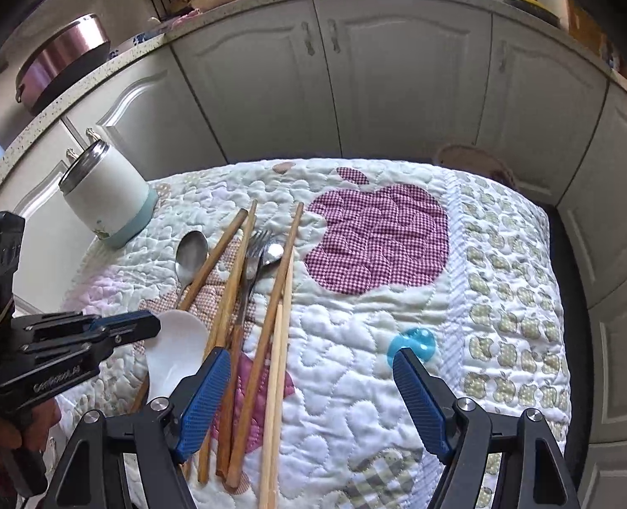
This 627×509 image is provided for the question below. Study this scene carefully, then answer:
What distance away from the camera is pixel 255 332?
0.184 metres

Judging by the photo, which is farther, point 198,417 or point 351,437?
point 351,437

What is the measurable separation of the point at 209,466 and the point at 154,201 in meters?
0.319

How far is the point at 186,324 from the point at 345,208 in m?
0.173

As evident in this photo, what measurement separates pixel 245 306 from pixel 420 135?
2.589 feet

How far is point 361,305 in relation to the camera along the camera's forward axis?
0.181 m

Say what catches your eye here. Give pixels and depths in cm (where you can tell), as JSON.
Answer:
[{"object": "white ceramic spoon", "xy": [177, 343], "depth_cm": 18.1}, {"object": "quilted cloth", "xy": [388, 384]}, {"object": "round basket", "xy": [472, 158], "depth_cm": 67.4}, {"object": "fork", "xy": [257, 247], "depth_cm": 22.6}, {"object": "metal spoon", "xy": [191, 255], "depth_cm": 22.9}, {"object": "pot", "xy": [61, 57]}]

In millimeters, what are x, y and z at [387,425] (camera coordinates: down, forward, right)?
(105, 131, 48)

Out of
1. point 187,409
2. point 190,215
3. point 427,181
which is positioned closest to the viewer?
point 187,409

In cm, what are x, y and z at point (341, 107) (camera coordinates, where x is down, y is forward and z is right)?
(-45.9, 71.1, 8.9)

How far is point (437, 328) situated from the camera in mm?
160

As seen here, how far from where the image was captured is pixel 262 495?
10.9 cm

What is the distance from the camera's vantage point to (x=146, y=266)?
24.4 centimetres

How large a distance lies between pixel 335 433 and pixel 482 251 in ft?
0.600

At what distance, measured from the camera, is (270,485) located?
114mm

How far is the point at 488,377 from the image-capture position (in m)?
0.132

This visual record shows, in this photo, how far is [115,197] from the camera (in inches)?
9.45

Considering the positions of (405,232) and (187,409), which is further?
(405,232)
